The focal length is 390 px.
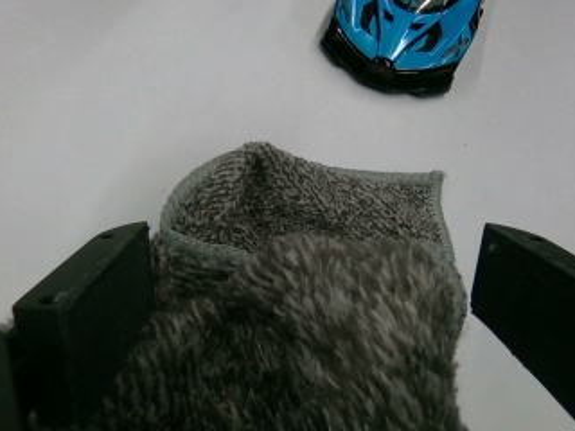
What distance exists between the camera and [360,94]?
0.610 ft

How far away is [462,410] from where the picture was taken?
0.429ft

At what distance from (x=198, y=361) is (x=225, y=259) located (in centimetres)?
3.3

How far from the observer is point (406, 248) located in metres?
0.12

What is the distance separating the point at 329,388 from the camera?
0.11 meters

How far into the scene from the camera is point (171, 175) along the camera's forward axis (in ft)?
0.52

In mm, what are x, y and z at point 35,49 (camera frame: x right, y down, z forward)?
(-119, -78, 179)

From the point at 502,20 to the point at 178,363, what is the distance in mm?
240

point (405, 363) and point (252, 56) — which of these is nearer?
point (405, 363)

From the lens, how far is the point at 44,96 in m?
0.17

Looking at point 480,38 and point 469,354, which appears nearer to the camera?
point 469,354

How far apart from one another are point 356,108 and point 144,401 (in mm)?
145

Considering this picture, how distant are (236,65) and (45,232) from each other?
0.11 metres

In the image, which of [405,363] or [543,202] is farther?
[543,202]

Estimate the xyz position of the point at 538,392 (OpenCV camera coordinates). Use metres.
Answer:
(0.087, 0.061, 0.136)

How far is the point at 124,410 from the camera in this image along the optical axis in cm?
8.8

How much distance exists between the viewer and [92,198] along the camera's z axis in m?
0.15
